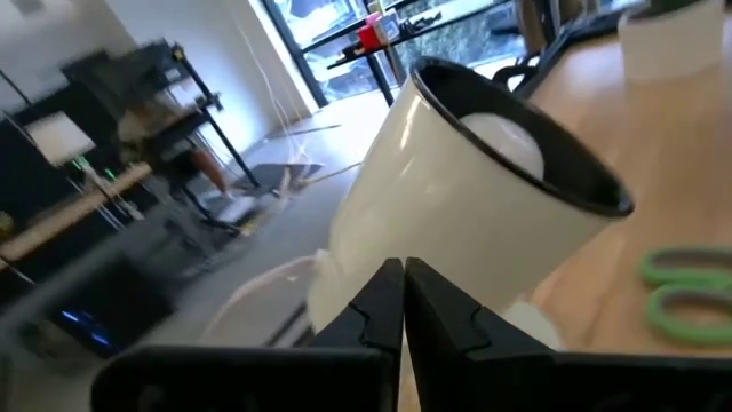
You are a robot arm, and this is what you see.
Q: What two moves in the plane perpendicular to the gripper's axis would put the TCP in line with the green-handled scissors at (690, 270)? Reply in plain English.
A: It's 20.0 centimetres to the right and 6.4 centimetres down.
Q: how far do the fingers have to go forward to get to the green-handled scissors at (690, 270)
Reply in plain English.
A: Something like 11.6 centimetres.
